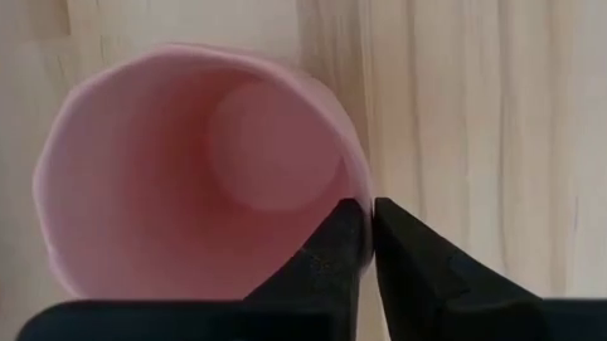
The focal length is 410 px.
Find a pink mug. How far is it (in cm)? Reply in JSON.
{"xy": [200, 164], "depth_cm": 19.0}
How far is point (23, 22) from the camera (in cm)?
19.8
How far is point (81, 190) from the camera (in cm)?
11.5
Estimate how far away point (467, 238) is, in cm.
20.6
